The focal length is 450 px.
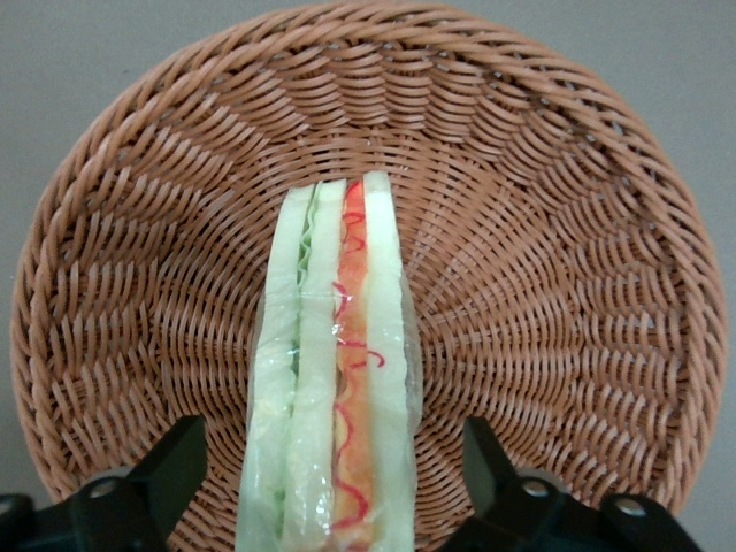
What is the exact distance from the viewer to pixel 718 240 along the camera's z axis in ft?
0.757

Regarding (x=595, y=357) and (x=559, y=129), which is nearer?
(x=559, y=129)

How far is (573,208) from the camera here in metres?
0.200

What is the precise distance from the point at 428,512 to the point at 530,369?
0.095 metres

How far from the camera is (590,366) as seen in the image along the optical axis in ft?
0.726

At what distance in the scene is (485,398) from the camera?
22.9 cm

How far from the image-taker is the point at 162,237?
0.211 meters

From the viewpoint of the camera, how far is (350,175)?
212 mm

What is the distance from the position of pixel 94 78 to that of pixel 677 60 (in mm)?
283

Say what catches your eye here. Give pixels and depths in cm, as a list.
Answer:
- sandwich [339, 380]: 13.6 cm
- woven basket [552, 230]: 21.5 cm

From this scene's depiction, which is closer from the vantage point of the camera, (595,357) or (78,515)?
(78,515)

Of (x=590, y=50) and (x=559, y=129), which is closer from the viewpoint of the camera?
(x=559, y=129)

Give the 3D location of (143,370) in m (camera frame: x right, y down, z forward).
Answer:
(-0.116, 0.045, 0.226)

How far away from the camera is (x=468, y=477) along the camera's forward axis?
13.9 centimetres

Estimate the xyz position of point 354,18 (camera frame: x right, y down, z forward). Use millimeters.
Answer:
(-6, -95, 160)

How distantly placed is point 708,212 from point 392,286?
186 millimetres

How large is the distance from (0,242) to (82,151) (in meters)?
0.105

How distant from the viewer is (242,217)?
216 millimetres
